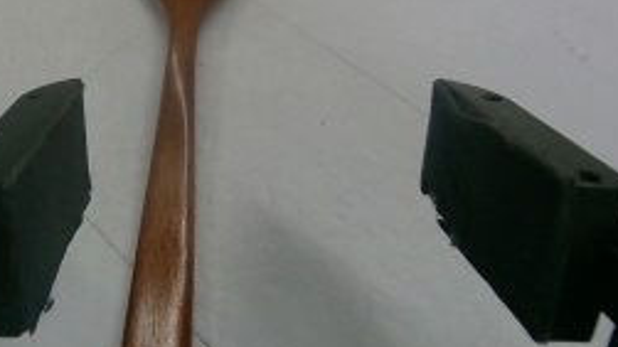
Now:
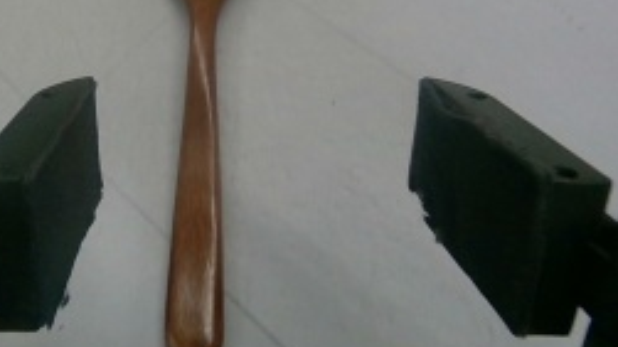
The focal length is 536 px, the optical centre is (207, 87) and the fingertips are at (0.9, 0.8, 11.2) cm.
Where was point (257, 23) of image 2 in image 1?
[242, 39]
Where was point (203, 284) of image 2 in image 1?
[166, 319]
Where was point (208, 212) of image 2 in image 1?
[178, 236]
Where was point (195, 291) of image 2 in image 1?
[157, 327]
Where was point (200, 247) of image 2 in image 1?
[167, 275]
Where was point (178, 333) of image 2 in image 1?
out of view
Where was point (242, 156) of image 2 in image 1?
[221, 176]
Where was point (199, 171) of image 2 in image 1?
[171, 189]
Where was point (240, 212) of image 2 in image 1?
[216, 238]
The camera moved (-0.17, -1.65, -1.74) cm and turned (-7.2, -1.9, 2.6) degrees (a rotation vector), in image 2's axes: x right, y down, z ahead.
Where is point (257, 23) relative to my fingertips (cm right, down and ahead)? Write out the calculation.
Same point in image 1: (242, 39)
Lens distortion: small
With the camera's turn undone = (242, 39) rotated by (7.2, 1.9, -2.6) degrees = (257, -32)
Shift in y = -32 − 23 = -55 px
Pixels from centre = -32 − 87 = -119 px
Depth = (focal length × move down − pixels from centre × move ahead) / shift = (536 × (-1.65) − (-119) × (-1.74)) / (-55) = (-884.4 − 207.06) / (-55) = -1091.46 / (-55) = 19.8 cm
Right of the camera = (x − centre x) × depth / focal length = (257 − 207) × 19.8 / 536 = 1.8 cm
Down from the camera = (y − centre y) × depth / focal length = (23 − 87) × 19.8 / 536 = -2.4 cm
From the fingertips = (right, down, depth) − fingertips = (1.8, -2.4, 19.8) − (0.9, 0.8, 11.2) = (0.9, -3.2, 8.6) cm
Between the fingers? no
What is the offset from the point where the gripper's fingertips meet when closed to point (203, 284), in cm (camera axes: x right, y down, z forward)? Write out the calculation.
Same point in image 1: (166, 319)
Lens distortion: small
With the camera's turn undone = (166, 319) rotated by (7.2, 1.9, -2.6) degrees = (194, 244)
Shift in y = 244 − 284 = -40 px
Pixels from centre = 244 − 87 = 157 px
Depth = (focal length × move down − pixels from centre × move ahead) / shift = (536 × (-1.65) − 157 × (-1.74)) / (-40) = (-884.4 − (-273.18)) / (-40) = -611.22 / (-40) = 15.3 cm
Right of the camera = (x − centre x) × depth / focal length = (203 − 207) × 15.3 / 536 = -0.1 cm
Down from the camera = (y − centre y) × depth / focal length = (284 − 87) × 15.3 / 536 = 5.6 cm
From the fingertips = (right, down, depth) − fingertips = (-0.1, 5.6, 15.3) − (0.9, 0.8, 11.2) = (-1.0, 4.8, 4.1) cm
Between the fingers? no
